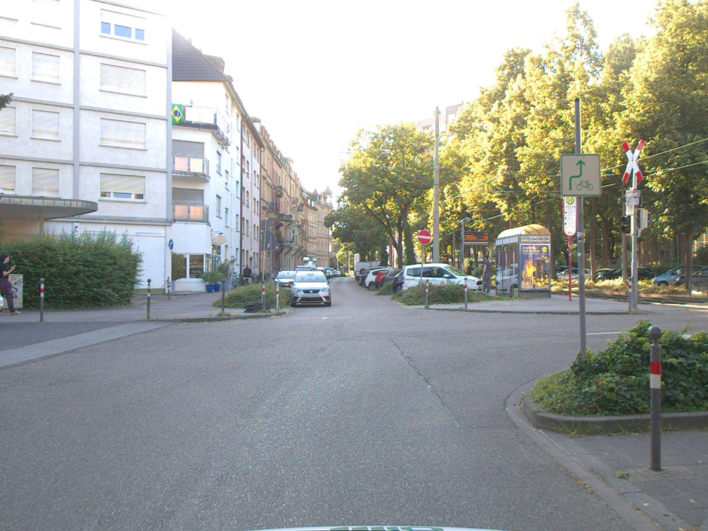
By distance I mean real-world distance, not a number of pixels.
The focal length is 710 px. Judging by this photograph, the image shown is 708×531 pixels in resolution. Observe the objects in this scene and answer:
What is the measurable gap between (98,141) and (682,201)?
31.3m

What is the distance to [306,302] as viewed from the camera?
98.7 ft

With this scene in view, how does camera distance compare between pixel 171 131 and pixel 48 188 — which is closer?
pixel 48 188

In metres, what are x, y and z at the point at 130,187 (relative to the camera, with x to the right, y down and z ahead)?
(-12.74, -4.25, 40.67)

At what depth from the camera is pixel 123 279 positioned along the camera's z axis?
2685 cm

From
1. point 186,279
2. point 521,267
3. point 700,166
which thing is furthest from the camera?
point 186,279

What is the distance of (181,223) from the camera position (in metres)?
44.7

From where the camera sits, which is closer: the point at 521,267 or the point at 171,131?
the point at 521,267

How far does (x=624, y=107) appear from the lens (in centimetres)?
3768

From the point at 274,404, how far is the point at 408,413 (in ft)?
4.78

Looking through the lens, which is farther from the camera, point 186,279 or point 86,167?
point 186,279

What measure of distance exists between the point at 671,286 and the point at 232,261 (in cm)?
3478

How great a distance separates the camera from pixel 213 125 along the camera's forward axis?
47.3 metres

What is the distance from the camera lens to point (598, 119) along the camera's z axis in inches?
1532

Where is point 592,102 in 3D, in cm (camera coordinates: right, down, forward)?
(1340, -872, 4021)

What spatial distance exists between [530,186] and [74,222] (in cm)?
2886

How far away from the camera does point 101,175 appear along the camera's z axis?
3963 centimetres

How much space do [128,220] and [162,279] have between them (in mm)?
3807

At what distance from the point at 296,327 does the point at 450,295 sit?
12.6 m

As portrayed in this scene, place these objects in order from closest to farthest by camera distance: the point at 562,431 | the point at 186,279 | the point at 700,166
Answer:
the point at 562,431, the point at 700,166, the point at 186,279

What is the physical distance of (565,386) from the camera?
7.64m

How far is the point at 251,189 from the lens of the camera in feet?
240

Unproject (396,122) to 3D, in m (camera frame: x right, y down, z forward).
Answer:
(3.04, -9.70, 50.88)
